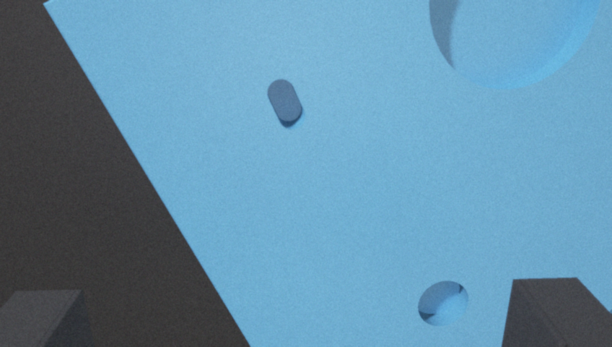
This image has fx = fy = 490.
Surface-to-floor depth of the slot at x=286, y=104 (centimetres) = 1
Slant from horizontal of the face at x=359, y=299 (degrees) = 0
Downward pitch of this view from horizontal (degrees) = 70
